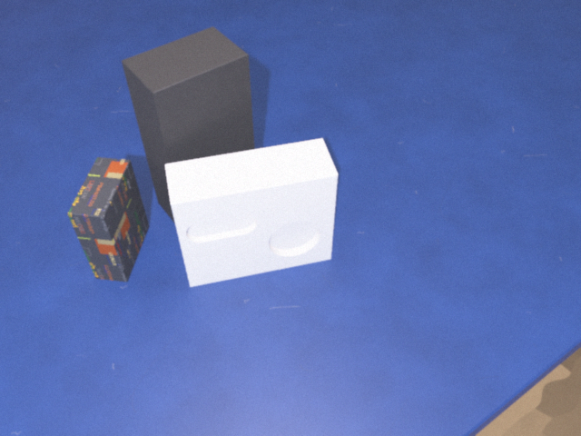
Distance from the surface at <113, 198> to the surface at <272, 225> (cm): 14
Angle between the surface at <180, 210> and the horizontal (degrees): 90
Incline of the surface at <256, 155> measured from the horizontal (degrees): 0
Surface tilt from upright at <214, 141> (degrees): 0
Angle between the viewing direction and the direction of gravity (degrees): 42
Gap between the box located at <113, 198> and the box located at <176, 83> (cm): 2
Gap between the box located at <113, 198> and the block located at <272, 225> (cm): 4
